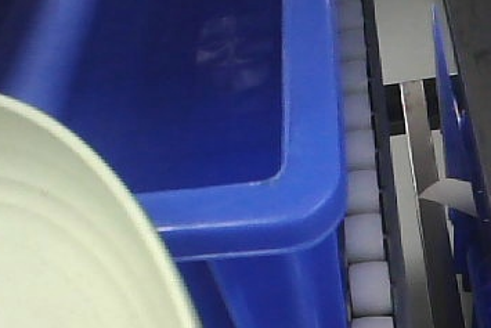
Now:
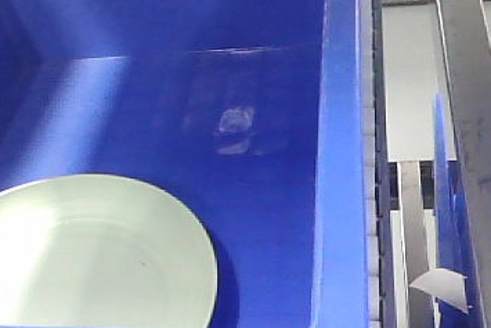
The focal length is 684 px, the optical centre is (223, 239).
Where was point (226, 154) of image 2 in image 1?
[205, 63]
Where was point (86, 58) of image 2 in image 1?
out of view
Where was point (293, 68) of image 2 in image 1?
out of view
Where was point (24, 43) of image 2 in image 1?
out of view
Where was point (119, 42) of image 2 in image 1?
out of view
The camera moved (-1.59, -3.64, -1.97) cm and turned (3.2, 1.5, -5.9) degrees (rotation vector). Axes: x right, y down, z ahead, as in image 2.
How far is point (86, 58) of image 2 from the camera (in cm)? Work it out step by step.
Match in image 1: out of view, so can't triangulate
Estimated depth ~ 68.4 cm
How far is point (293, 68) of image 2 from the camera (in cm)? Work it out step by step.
Match in image 1: out of view, so can't triangulate
Estimated depth ~ 61.3 cm
